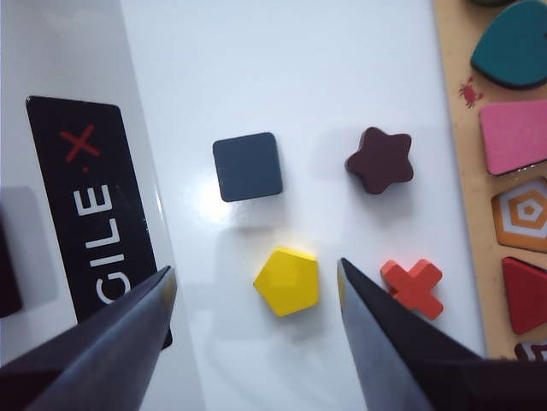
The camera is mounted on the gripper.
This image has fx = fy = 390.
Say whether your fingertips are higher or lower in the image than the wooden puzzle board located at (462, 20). lower
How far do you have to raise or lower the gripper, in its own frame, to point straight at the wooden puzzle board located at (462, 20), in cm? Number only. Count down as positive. -8.1
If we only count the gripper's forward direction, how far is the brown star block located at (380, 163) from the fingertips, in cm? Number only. 6.8
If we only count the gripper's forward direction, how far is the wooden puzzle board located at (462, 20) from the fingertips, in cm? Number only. 8.9
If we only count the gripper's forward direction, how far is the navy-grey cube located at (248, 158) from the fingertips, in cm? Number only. 7.3
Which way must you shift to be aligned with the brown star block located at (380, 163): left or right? right
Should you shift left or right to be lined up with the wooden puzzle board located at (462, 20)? right
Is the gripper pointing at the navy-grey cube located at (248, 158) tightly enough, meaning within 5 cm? yes
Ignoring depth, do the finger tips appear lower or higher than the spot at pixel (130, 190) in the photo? lower
